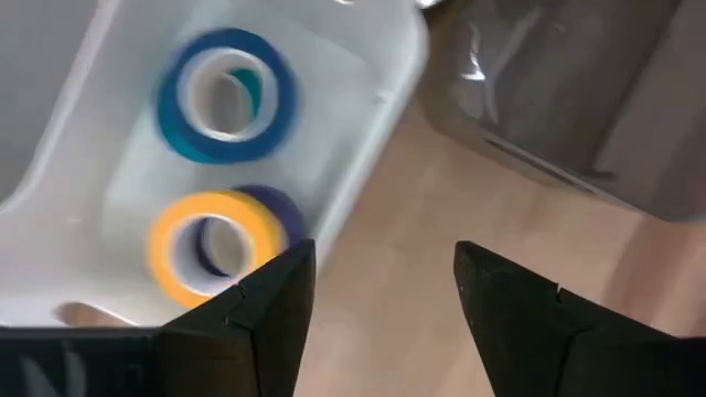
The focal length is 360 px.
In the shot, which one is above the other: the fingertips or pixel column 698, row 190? Pixel column 698, row 190.
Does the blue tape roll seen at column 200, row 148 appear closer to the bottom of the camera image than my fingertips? No.
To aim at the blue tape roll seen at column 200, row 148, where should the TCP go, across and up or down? Left: 8.4cm, up: 2.2cm.
